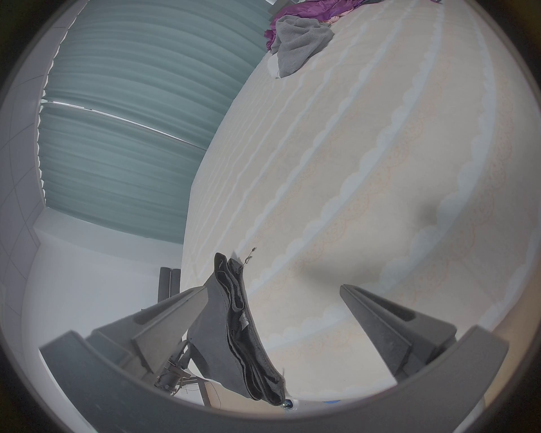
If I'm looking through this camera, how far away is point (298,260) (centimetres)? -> ~14.3 centimetres
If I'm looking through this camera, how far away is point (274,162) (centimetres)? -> ~22.4 centimetres
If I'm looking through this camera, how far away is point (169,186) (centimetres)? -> ~153.8 centimetres
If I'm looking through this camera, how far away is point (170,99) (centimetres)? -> ~95.8 centimetres
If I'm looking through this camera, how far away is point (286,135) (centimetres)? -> ~21.8 centimetres
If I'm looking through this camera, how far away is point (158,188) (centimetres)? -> ~149.7 centimetres
